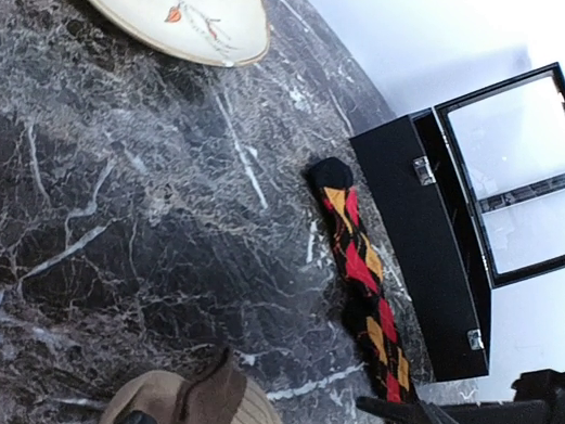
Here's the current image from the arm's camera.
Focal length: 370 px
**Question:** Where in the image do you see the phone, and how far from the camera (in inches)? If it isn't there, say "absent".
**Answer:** absent

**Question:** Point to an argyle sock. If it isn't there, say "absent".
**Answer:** <367, 296>

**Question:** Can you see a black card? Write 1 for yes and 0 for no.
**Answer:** 0

